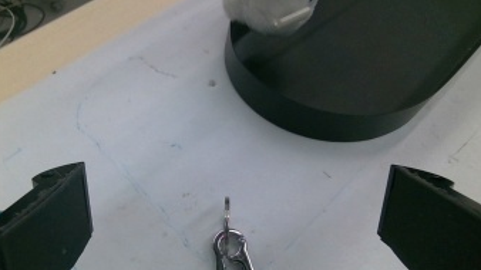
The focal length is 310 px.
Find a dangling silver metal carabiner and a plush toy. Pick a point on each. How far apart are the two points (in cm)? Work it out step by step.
Dangling silver metal carabiner: pixel (239, 257), depth: about 16.9 cm
Plush toy: pixel (273, 10), depth: about 18.4 cm
Difference in the image plane: about 14.5 cm
Depth difference = 18.4 - 16.9 = 1.5 cm
Total distance = sqrt(difference in the image plane^2 + depth difference^2) = sqrt(14.5^2 + 1.5^2) = 14.6 cm
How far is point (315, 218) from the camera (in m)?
0.178
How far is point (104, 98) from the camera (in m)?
0.225
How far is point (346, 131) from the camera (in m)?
0.189
